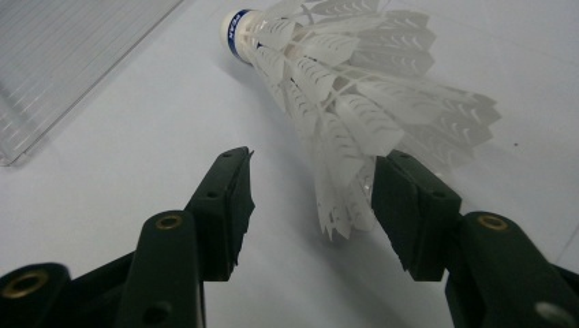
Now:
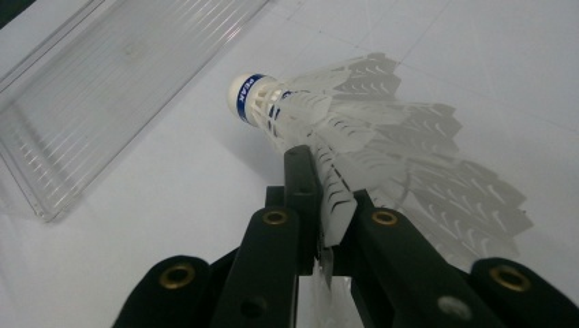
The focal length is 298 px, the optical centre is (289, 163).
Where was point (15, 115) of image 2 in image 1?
out of view
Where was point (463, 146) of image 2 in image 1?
[457, 81]
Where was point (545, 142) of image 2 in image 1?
[542, 76]
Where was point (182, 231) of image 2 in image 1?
[156, 172]
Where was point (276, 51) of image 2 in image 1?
out of view
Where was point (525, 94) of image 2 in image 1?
[523, 28]
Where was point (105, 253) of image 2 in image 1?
[72, 196]
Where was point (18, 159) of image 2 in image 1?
out of view
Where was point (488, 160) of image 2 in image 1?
[482, 95]
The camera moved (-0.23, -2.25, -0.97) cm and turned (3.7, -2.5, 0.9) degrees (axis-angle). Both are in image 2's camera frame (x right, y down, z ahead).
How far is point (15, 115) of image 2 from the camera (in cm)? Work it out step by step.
Match in image 1: out of view, so can't triangulate
Depth by eye ≈ 25.0 cm
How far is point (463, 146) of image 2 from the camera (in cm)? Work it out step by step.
Match in image 1: (457, 81)
Lens distortion: small
With the camera's turn undone = (457, 81) rotated by (-3.7, 2.5, -0.9) degrees = (471, 97)
Shift in y = 97 - 146 = -49 px
Pixels from centre = 97 - 163 = -66 px
Depth = (focal length × move down - pixels from centre × move ahead) / shift = (298 × (-2.25) - (-66) × (-0.97)) / (-49) = (-670.5 - 64.02) / (-49) = -734.52 / (-49) = 15.0 cm
